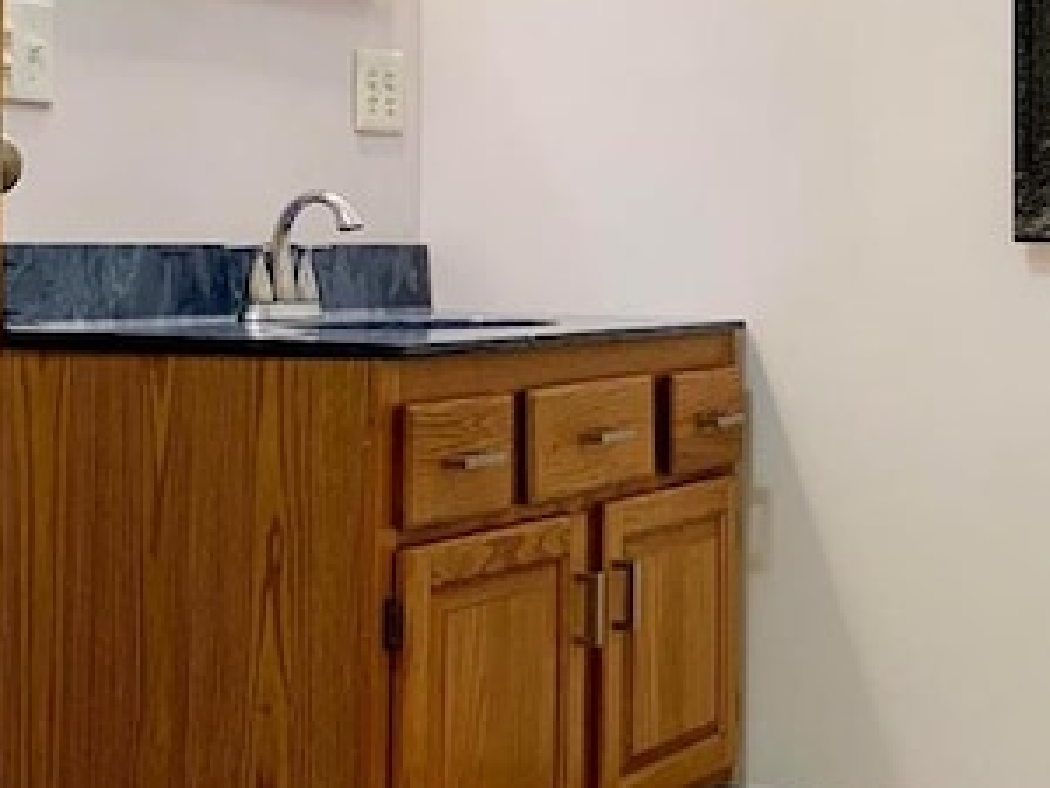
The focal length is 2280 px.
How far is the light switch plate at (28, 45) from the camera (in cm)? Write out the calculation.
Edge pixels: (28, 0), (28, 107)
Real size ≈ 13.2 cm
Apparent size = 107 - 0 = 107 px
Distance = focal length · real size / apparent size = 2280 · 13.2 / 107 = 281.3 cm
